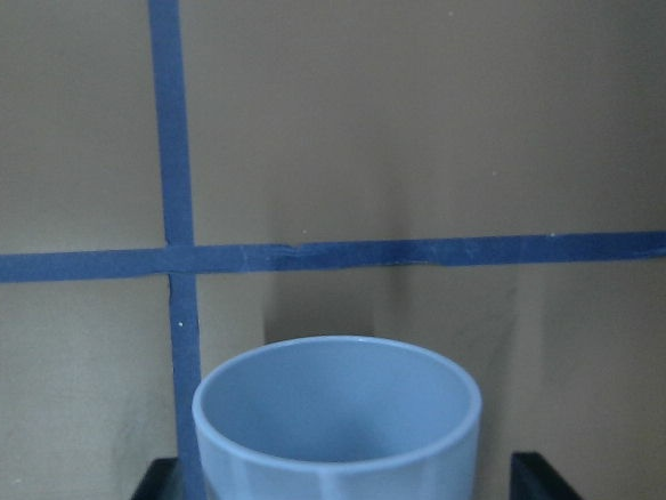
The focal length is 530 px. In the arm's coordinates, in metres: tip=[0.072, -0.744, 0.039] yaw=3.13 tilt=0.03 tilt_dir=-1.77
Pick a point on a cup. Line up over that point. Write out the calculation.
Cup: at (338, 440)
Spot straight below the gripper: (337, 436)
Error right in the picture ≈ 0.000 m
Error up in the picture ≈ -0.002 m
Picture right, in the arm's axes = (cos(yaw), sin(yaw)) = (cos(3.13), sin(3.13)) = (-1.000, 0.012)
Picture up, in the arm's axes = (-sin(yaw), cos(yaw)) = (-0.012, -1.000)
Move = error right * picture right + error up * picture up = 0.000 * (-1.000, 0.012) + (-0.002) * (-0.012, -1.000) = (0.000, 0.002) m
Target = tip + move = (0.072, -0.744) + (0.000, 0.002) = (0.072, -0.742) m
Distance to move = sqrt(0.000^2 + 0.002^2) = 0.002 m
Lined up before moving (within 0.02 m)? 0.002 < 0.02, so yes
